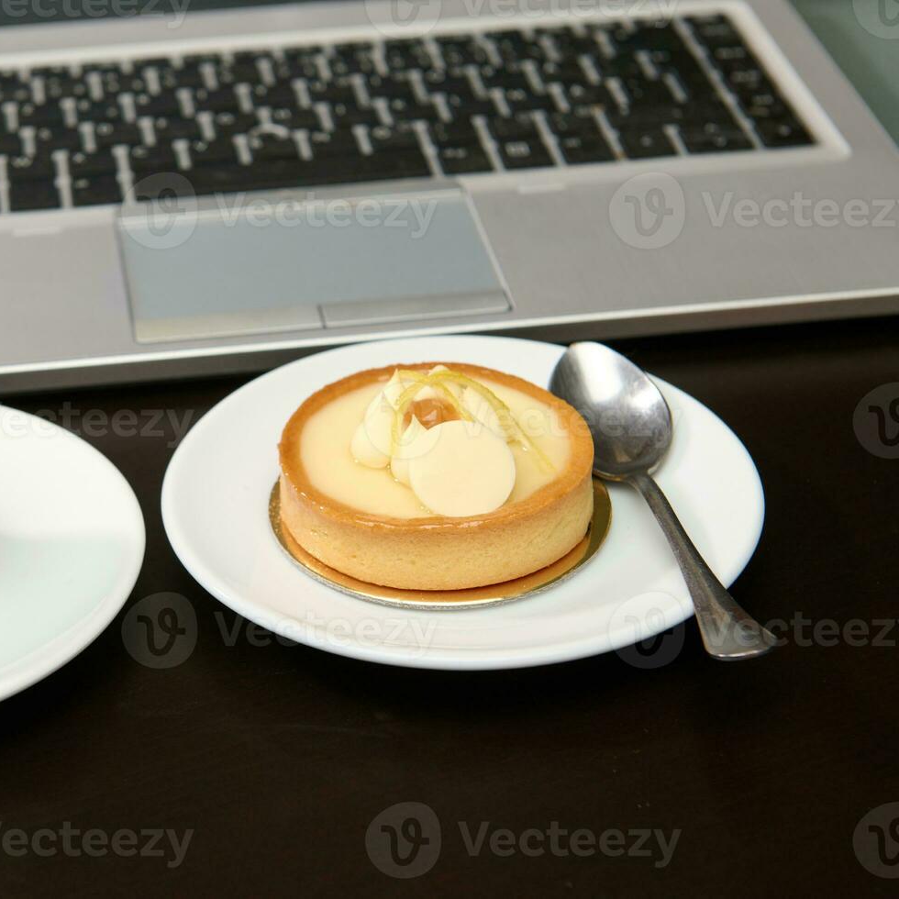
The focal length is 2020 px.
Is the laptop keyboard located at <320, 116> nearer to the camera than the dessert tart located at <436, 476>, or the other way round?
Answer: The dessert tart
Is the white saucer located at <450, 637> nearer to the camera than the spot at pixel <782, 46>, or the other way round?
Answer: The white saucer located at <450, 637>
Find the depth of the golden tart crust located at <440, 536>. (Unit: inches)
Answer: 18.8 in
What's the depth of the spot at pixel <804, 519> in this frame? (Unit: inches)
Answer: 20.5 in
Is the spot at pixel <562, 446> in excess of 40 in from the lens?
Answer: No
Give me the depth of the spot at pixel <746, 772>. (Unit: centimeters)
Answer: 45.2 cm
